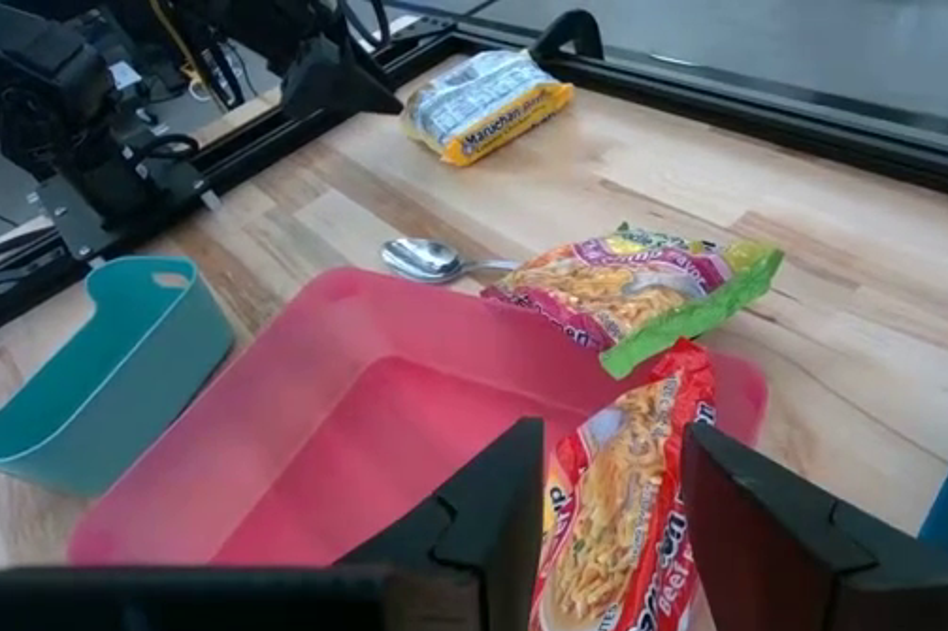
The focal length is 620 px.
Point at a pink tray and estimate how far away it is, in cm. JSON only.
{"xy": [396, 368], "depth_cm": 38.1}
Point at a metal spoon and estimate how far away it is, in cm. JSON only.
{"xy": [417, 257], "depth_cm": 41.7}
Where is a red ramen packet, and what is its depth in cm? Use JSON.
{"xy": [615, 590], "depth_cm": 17.1}
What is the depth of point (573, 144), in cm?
50.8
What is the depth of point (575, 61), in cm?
57.3
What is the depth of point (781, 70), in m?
2.210
